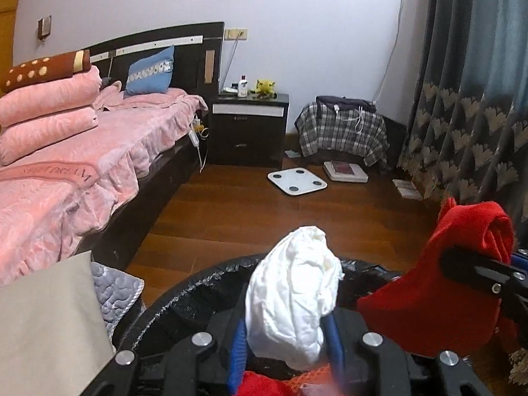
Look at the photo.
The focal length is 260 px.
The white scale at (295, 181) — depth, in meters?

~1.592 m

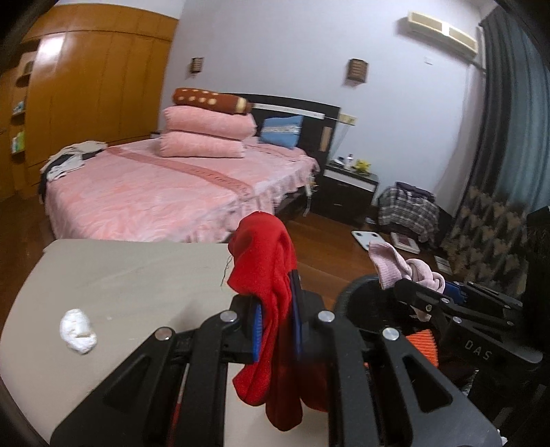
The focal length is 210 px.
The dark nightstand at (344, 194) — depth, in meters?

~1.782 m

